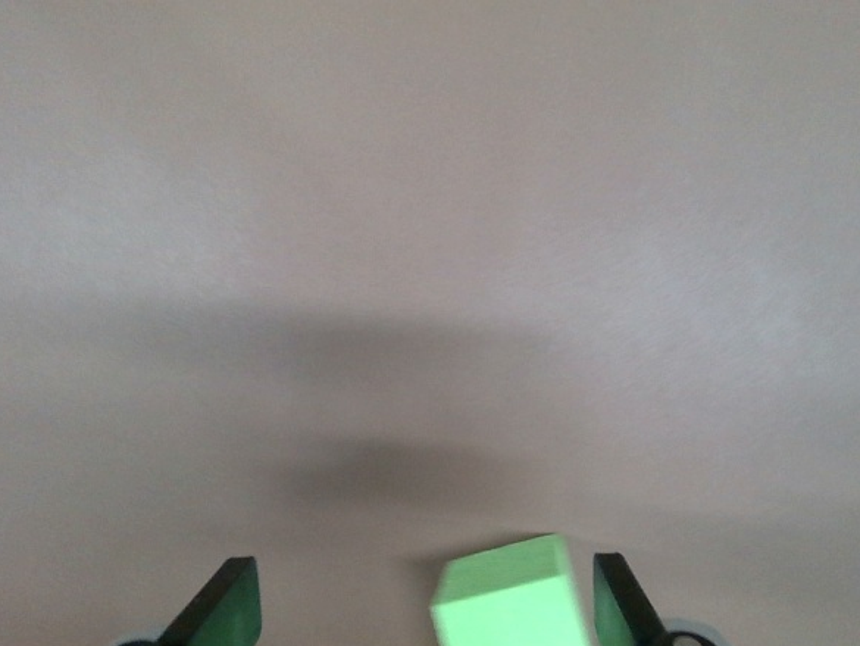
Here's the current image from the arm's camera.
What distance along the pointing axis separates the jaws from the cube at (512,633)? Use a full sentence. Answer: Looking down the gripper's axis, the fingertips are behind the cube at (512,633) by 7.0 centimetres.
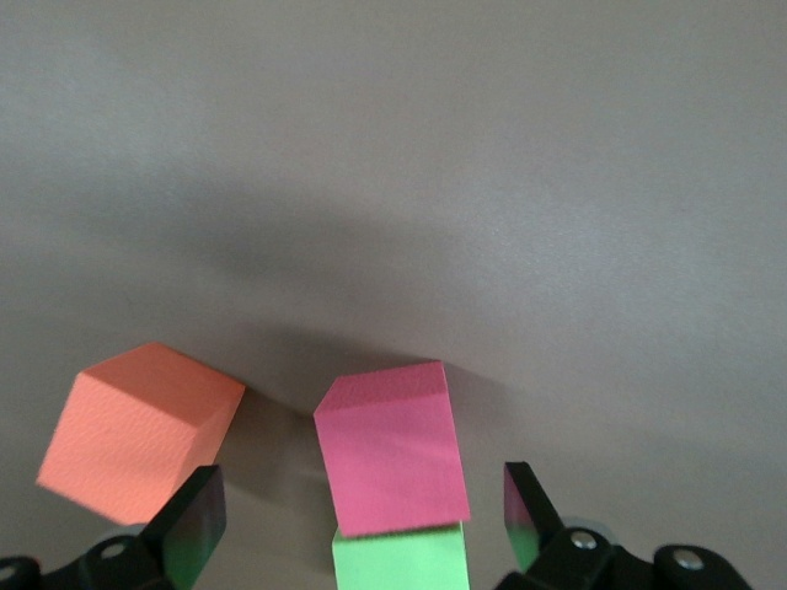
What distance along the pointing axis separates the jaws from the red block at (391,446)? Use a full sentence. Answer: Looking down the gripper's axis, the fingertips are behind the red block at (391,446) by 4.0 centimetres.
